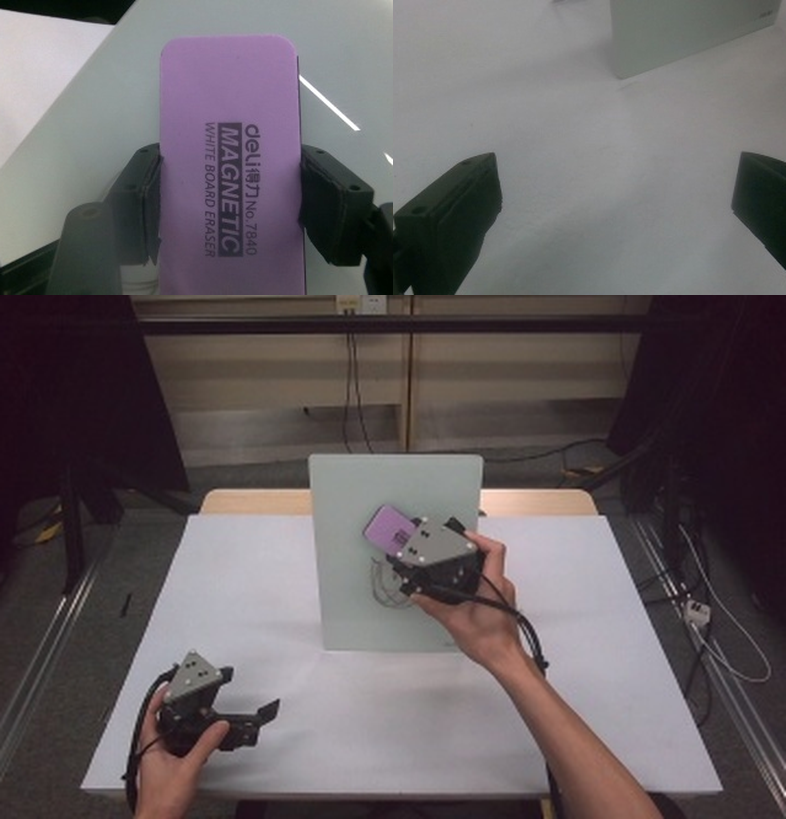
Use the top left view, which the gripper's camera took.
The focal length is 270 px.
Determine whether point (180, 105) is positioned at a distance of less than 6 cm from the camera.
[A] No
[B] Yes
A
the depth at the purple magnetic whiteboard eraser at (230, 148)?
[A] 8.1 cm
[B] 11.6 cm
A
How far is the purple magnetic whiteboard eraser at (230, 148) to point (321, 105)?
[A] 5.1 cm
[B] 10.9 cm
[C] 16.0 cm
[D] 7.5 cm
D
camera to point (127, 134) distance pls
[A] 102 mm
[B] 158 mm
B
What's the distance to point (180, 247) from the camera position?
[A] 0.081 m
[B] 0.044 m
A
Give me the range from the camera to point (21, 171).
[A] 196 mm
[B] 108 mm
A
